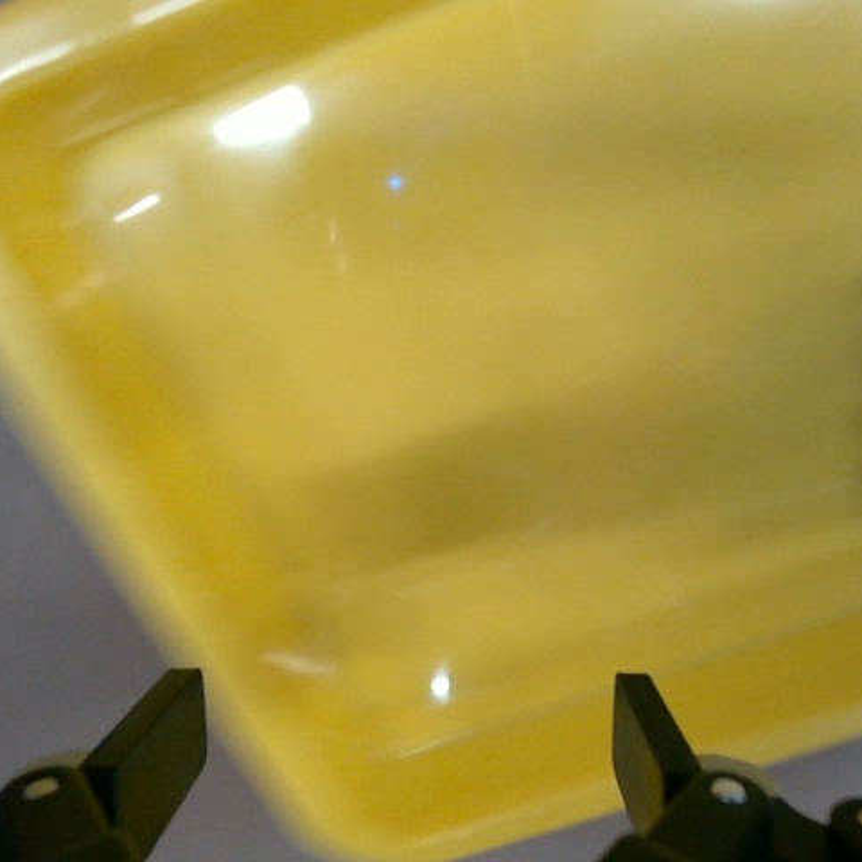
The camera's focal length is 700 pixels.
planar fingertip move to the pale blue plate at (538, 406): Pale blue plate not visible
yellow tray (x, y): (476, 360)
